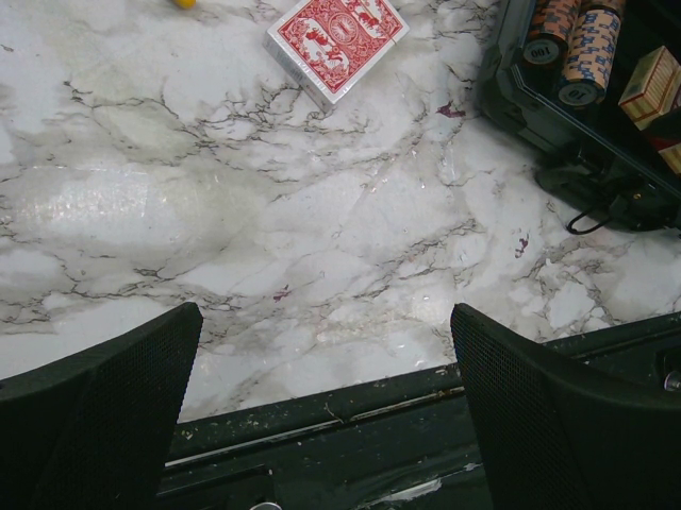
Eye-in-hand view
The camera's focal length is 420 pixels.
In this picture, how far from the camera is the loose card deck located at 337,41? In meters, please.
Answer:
0.289 m
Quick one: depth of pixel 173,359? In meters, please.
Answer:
0.127 m
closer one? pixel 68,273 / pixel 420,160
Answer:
pixel 68,273
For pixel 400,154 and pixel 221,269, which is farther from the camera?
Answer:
pixel 400,154
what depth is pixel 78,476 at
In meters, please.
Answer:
0.081 m
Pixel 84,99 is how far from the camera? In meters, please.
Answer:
0.252 m
